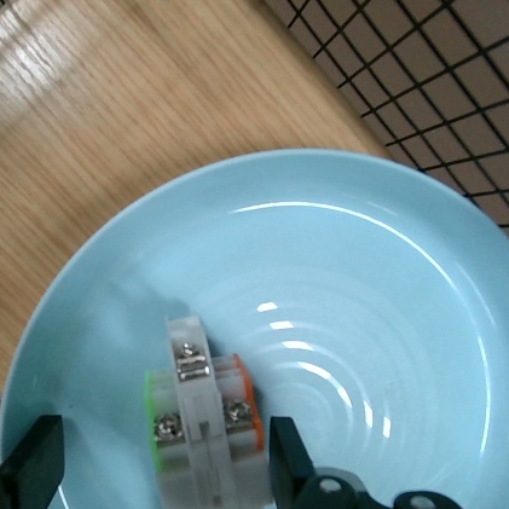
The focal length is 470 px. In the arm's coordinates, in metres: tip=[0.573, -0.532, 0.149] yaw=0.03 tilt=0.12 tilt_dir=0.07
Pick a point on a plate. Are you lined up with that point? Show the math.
Plate: pixel (388, 320)
Where the gripper would land: (165, 451)
Error right in the picture: about 0.077 m
Error up in the picture: about 0.045 m
Picture right, in the arm's axes = (cos(yaw), sin(yaw)) = (cos(0.03), sin(0.03)) = (1.000, 0.030)
Picture up, in the arm's axes = (-sin(yaw), cos(yaw)) = (-0.030, 1.000)
Move = error right * picture right + error up * picture up = 0.077 * (1.000, 0.030) + 0.045 * (-0.030, 1.000) = (0.076, 0.047) m
New position = tip + move = (0.573, -0.532) + (0.076, 0.047) = (0.649, -0.485) m
Distance to move = sqrt(0.076^2 + 0.047^2) = 0.089 m
Lined up (within 0.02 m)? 0.089 >= 0.02, so no
